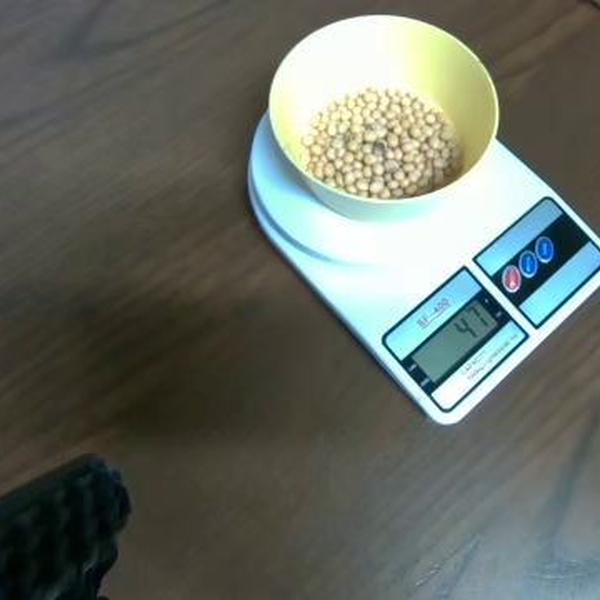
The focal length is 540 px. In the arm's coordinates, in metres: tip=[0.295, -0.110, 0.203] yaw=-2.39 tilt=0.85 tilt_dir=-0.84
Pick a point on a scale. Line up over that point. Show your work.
Scale: at (512, 285)
Where the gripper would land: (371, 512)
Error right in the image ≈ 0.081 m
Error up in the image ≈ 0.123 m
Image right, in the arm's axes = (cos(yaw), sin(yaw)) = (cos(-2.39), sin(-2.39)) = (-0.731, -0.683)
Image up, in the arm's axes = (-sin(yaw), cos(yaw)) = (0.683, -0.731)
Move = error right · image right + error up · image up = 0.081 · (-0.731, -0.683) + 0.123 · (0.683, -0.731) = (0.025, -0.145) m
New position = tip + move = (0.295, -0.110) + (0.025, -0.145) = (0.320, -0.255) m
Distance to move = √(0.025² + (-0.145)²) = 0.147 m
Lined up before moving (within 0.02 m)? 0.147 ≥ 0.02, so no
